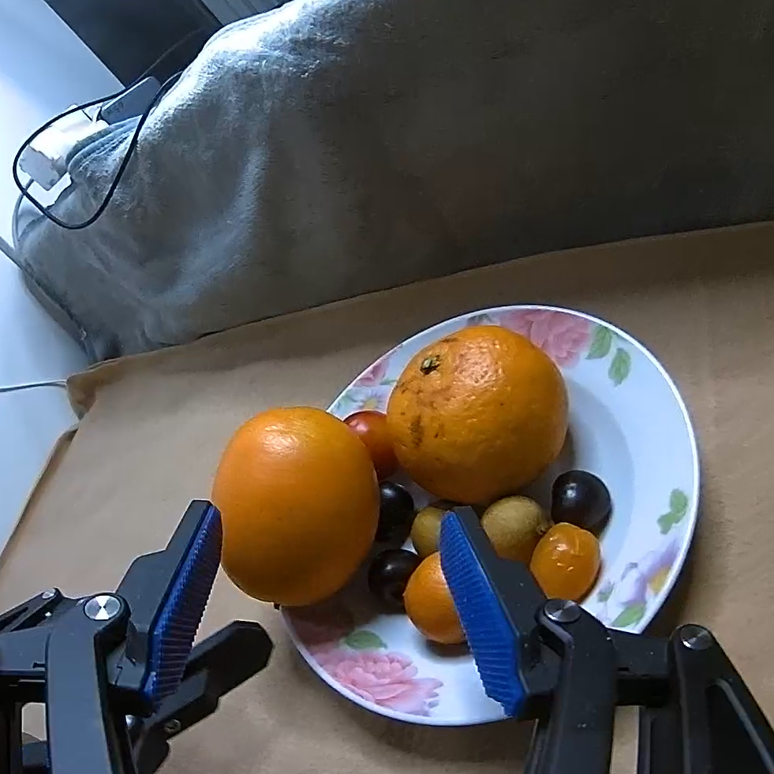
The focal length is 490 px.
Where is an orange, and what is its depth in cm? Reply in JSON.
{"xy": [297, 485], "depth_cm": 15.7}
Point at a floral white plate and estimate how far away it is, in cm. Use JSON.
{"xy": [630, 435], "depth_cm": 15.6}
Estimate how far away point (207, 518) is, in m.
0.11
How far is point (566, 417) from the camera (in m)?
0.17
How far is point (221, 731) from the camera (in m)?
0.19
